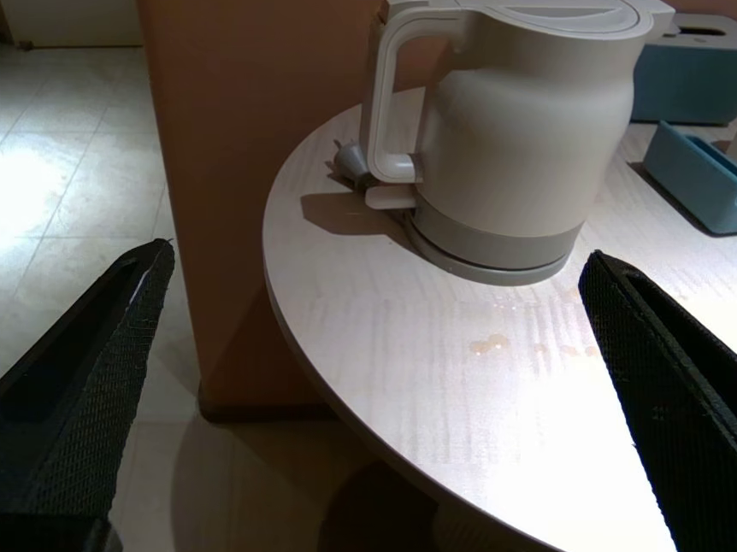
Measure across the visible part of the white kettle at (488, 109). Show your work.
Real size ≈ 16.8 cm
Edges: (369, 60), (611, 160)
Apparent size = √((611 − 369)² + (160 − 60)²) = 262 px
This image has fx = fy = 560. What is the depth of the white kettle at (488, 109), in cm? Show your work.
Depth = focal length × real size ÷ apparent size = 560 × 16.8 ÷ 262 = 35.9 cm
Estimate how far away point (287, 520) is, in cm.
92.5
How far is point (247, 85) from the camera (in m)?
0.611
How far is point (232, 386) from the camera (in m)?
1.029
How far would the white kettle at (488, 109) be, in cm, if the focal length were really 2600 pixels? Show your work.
Depth = focal length × real size ÷ apparent size = 2600 × 16.8 ÷ 262 = 166.7 cm
